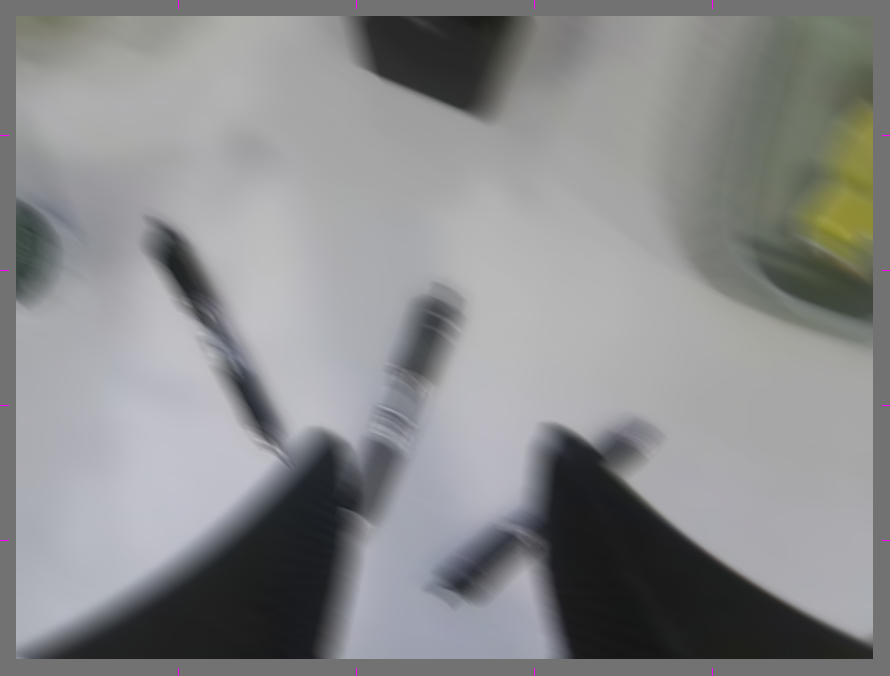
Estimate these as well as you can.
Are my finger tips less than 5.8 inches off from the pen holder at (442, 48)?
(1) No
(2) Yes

(1)

